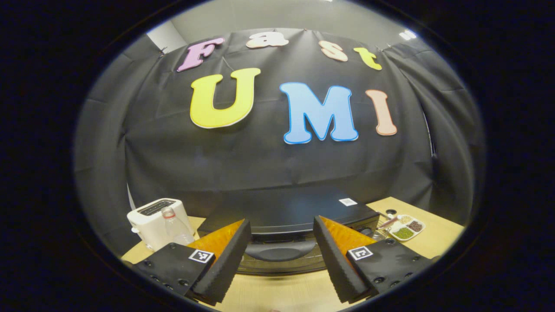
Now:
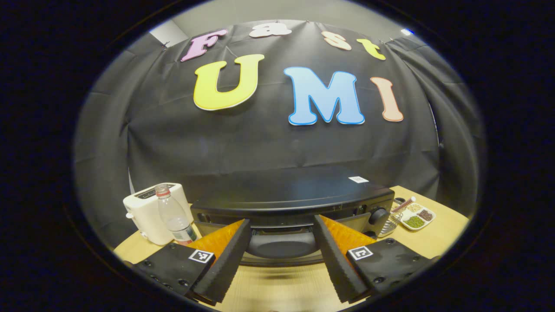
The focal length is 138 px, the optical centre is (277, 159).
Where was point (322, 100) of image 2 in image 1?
[317, 118]
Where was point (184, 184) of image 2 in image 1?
[183, 201]
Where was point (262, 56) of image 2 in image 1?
[259, 70]
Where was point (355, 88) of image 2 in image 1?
[350, 103]
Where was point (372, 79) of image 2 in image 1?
[367, 92]
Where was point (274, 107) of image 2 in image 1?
[269, 124]
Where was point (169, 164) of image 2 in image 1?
[167, 179]
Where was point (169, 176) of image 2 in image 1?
[168, 190]
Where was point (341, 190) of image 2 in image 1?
[331, 212]
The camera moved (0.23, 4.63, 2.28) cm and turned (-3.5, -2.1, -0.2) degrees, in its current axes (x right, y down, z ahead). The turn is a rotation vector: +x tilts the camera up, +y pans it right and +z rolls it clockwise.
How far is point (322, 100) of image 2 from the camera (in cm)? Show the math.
In image 1: (317, 118)
Lens distortion: too large to triangulate
Estimated depth ~ 52.3 cm
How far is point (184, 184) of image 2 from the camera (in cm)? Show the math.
In image 1: (183, 201)
Lens distortion: too large to triangulate
Estimated depth ~ 53.6 cm
